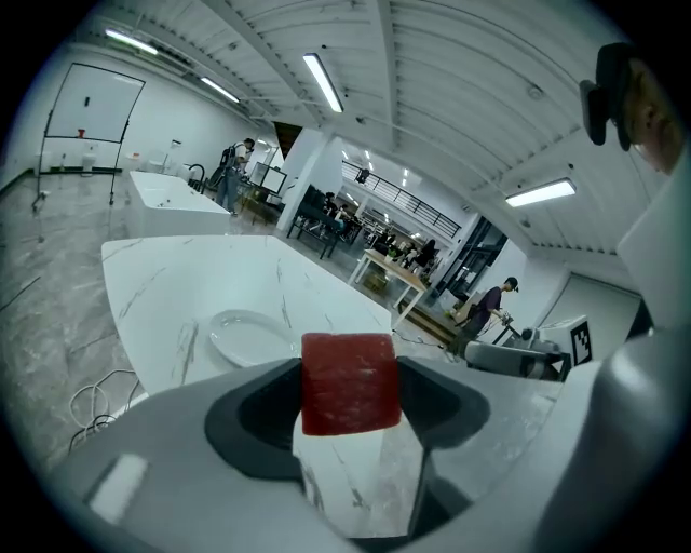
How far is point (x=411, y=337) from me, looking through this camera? Approximately 2.60 m
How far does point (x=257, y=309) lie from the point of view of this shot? Approximately 0.33 m
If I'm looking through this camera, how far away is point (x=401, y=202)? Approximately 4.67 m
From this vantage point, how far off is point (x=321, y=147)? Approximately 3.22 m
